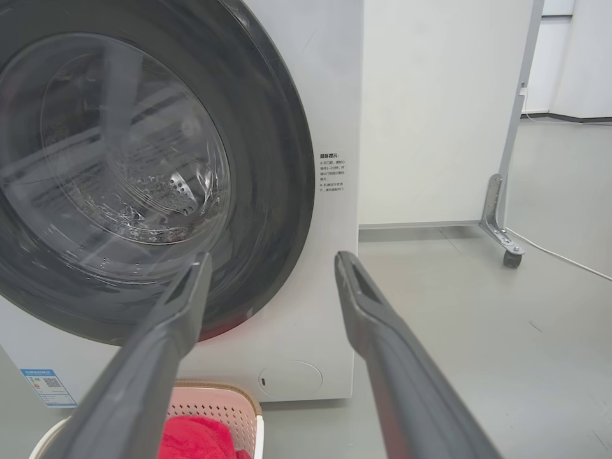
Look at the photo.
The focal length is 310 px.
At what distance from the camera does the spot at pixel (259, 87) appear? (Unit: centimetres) 32.3
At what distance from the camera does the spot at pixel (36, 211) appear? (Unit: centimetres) 40.0
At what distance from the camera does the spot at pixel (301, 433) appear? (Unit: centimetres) 54.5
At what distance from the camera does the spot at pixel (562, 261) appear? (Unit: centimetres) 99.2
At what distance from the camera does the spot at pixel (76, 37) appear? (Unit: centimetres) 30.9
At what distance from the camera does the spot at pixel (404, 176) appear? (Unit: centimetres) 103.6
